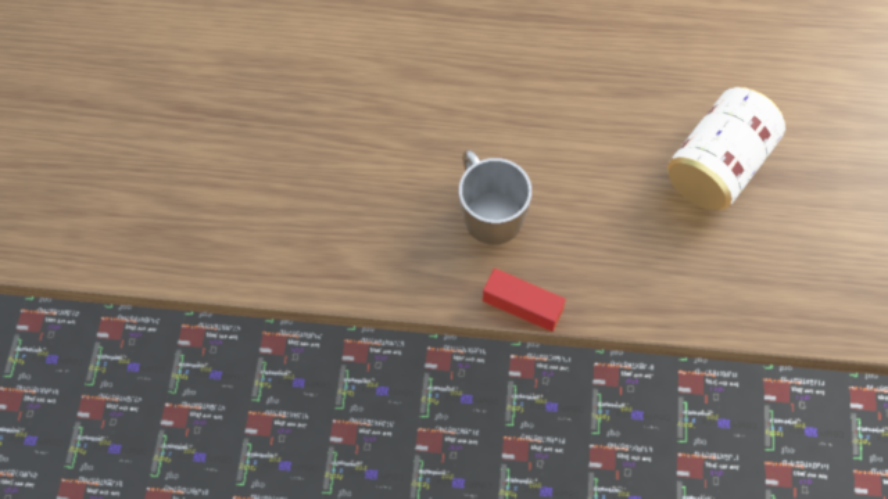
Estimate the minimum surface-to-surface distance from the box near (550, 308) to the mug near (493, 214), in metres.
0.035
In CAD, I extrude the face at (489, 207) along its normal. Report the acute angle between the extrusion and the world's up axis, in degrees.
0
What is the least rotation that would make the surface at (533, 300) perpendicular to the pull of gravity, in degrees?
0
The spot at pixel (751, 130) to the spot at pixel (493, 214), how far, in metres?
0.268
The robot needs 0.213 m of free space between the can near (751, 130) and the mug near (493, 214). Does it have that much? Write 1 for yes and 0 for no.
0
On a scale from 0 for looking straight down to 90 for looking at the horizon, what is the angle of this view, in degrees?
25
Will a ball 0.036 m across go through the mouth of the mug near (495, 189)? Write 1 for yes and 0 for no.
1
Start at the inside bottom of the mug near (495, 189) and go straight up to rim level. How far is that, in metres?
0.059
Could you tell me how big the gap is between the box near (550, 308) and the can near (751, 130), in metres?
0.175
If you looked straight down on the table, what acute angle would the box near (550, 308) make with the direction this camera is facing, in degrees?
63
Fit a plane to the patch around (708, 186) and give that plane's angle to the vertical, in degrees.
0
